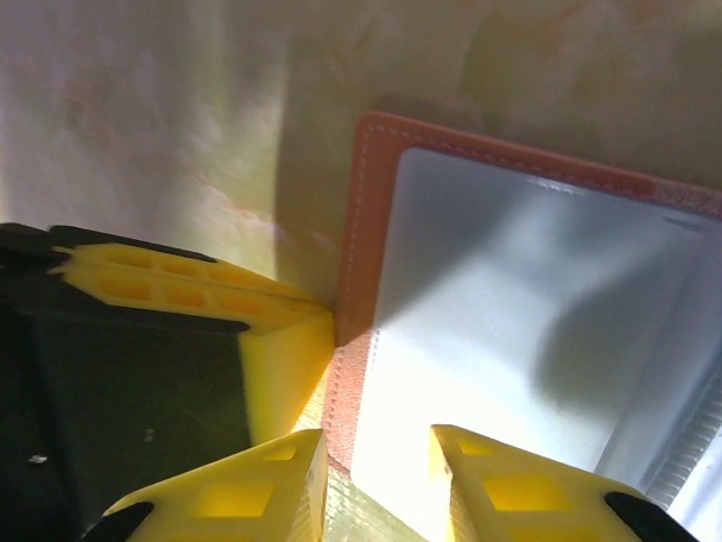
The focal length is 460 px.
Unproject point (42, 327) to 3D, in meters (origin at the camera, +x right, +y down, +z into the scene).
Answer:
(-0.051, 0.009, 0.074)

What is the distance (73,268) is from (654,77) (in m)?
0.112

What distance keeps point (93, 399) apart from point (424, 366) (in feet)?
0.226

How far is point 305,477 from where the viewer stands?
0.071 m

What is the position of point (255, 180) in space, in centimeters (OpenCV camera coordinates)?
(-2.9, -2.5, 12.9)

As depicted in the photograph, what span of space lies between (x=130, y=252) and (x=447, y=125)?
0.079 meters

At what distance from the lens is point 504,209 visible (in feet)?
0.294

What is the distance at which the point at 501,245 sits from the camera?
92 mm

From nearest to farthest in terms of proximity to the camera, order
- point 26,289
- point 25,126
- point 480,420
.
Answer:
1. point 26,289
2. point 480,420
3. point 25,126

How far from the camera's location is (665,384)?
8.1 centimetres

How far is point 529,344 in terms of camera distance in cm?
9.3

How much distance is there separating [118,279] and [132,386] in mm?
24

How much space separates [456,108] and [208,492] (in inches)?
3.21

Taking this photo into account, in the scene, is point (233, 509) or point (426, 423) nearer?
point (233, 509)

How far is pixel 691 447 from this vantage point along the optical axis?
0.262ft

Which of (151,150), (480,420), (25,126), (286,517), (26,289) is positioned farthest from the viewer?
(25,126)

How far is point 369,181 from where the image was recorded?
10.8cm

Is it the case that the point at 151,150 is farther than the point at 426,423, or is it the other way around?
the point at 151,150

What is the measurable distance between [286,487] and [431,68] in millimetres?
81

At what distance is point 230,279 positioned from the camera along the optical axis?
119mm

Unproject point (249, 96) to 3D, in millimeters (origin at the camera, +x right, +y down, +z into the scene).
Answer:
(-29, -46, 122)

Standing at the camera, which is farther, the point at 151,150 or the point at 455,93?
the point at 151,150

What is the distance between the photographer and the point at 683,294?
0.247ft
